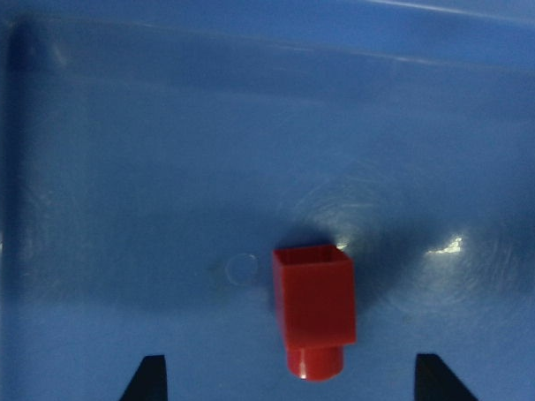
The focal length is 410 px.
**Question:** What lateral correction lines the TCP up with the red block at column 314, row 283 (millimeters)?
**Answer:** right 11

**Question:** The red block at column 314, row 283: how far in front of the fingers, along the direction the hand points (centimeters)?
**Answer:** 1.8

